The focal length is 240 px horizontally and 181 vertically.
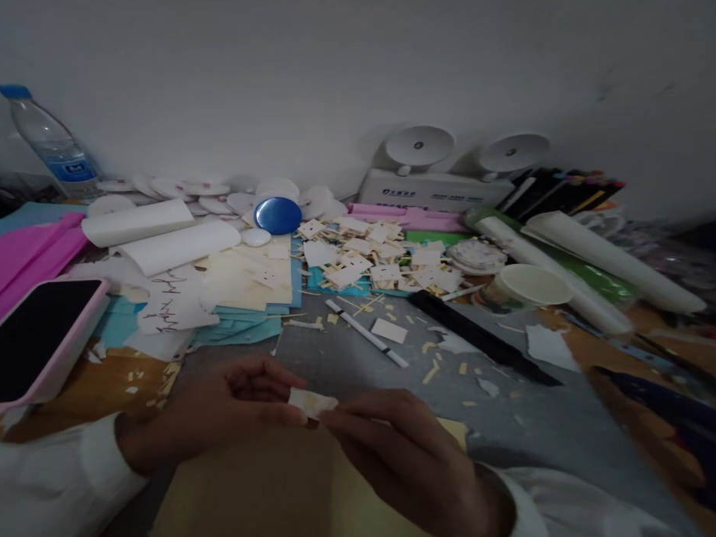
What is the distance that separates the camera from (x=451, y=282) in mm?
411

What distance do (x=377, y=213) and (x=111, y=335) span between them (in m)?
0.477

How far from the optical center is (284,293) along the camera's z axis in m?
0.312

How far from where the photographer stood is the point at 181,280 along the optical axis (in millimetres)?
274

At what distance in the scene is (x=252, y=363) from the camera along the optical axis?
19.4 cm

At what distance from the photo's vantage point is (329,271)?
355 mm

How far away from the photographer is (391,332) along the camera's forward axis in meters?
0.324

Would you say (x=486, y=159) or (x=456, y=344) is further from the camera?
(x=486, y=159)

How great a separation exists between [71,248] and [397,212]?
541 mm

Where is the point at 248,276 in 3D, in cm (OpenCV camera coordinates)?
(-15.0, 1.5, 31.2)

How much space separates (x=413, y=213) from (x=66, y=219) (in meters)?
0.598

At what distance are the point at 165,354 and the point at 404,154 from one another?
1.615ft

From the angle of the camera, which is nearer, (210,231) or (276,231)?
(210,231)

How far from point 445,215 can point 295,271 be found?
0.319 m

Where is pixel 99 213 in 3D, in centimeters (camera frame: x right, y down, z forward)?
(-41.5, -12.1, 29.9)

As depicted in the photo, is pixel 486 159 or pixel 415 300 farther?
pixel 486 159

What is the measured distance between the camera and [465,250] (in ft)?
1.466

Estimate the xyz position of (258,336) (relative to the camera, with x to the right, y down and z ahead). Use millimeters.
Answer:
(-114, 106, 265)

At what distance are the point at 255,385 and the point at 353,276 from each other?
21.5 cm

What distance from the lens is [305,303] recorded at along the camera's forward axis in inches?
12.96

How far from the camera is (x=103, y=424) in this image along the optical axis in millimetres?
138
